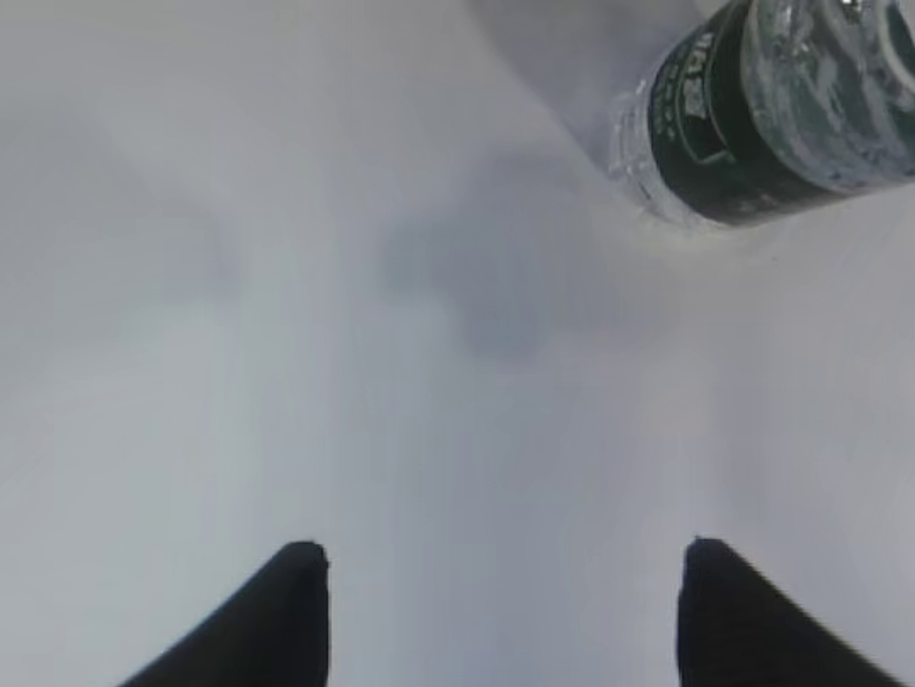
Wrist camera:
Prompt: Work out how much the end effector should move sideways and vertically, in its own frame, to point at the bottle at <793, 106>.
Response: right by 6.2cm and up by 6.3cm

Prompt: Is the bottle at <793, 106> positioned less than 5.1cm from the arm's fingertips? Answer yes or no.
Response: no

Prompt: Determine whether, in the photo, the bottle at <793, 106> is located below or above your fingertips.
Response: above

